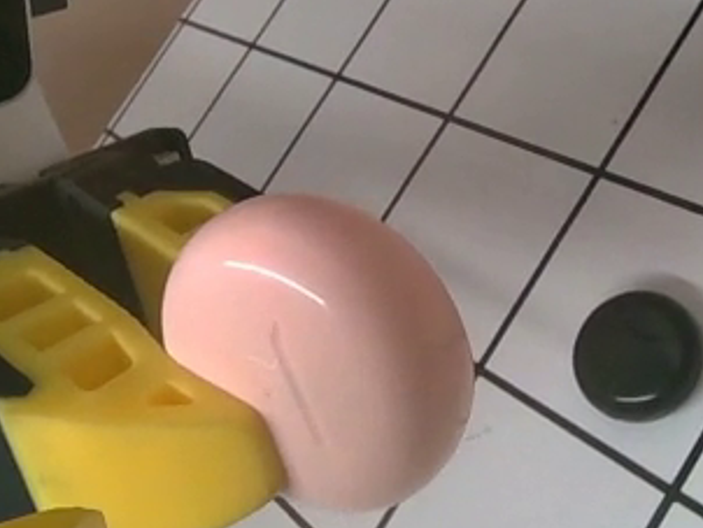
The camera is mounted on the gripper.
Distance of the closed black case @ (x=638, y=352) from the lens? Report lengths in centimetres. 33.2
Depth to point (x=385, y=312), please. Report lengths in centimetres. 11.8
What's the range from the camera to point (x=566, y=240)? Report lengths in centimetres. 39.1
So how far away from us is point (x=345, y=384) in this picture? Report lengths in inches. 4.8
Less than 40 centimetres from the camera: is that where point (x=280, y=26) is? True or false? false
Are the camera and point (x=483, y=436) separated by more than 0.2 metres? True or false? true
